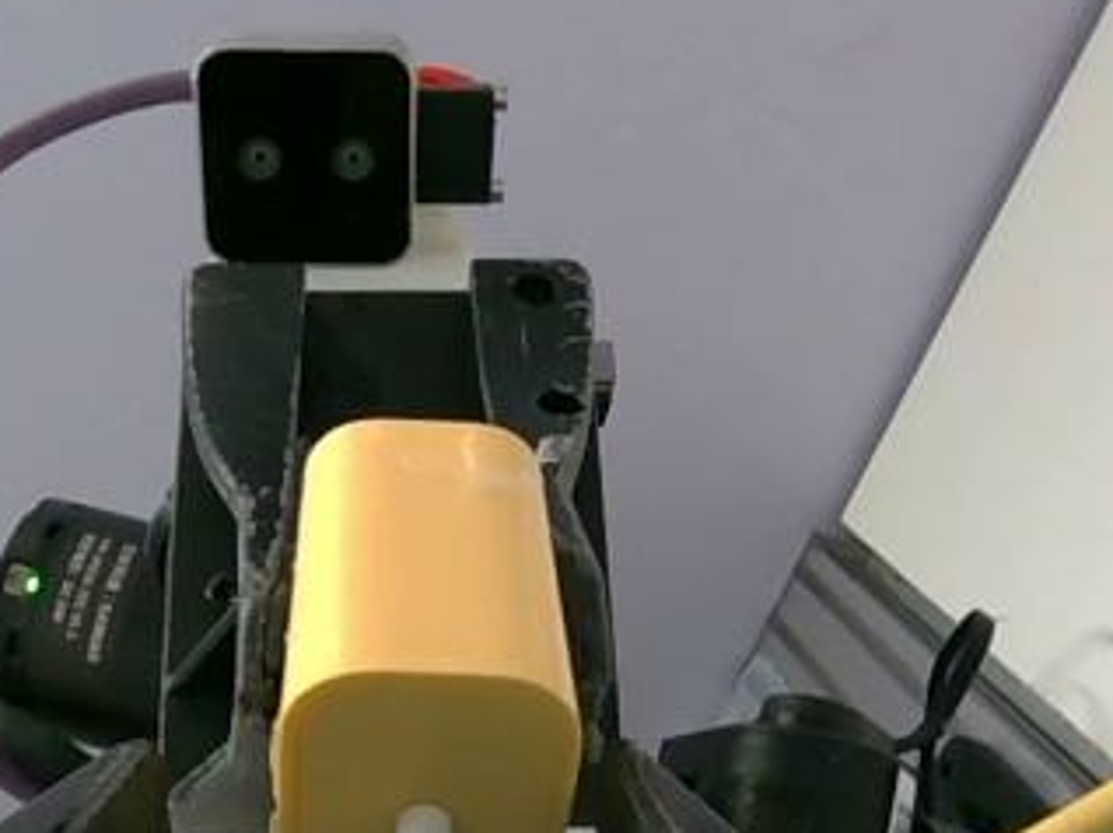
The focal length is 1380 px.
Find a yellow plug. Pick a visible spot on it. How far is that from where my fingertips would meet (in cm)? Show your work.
Where the fingertips would meet: pixel (374, 787), depth ≈ 14.9 cm
Yellow plug: pixel (432, 684), depth ≈ 12.3 cm
Ahead = object depth − fingertip depth = 12.3 − 14.9 = -2.6 cm
Right of the fingertips ≈ 0.6 cm
Down from the fingertips ≈ -1.2 cm
Total distance = √(ahead² + right² + down²) = √((-2.6)² + 0.6² + (-1.2)²) = 2.9 cm
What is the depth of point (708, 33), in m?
0.606
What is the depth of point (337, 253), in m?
0.276
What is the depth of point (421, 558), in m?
0.134
